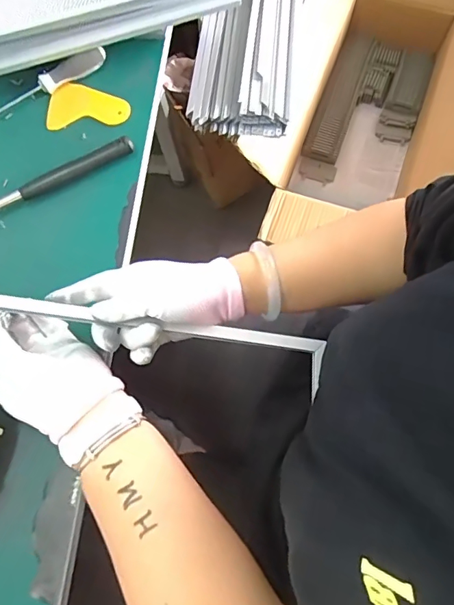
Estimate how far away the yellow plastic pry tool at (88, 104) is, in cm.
57.8
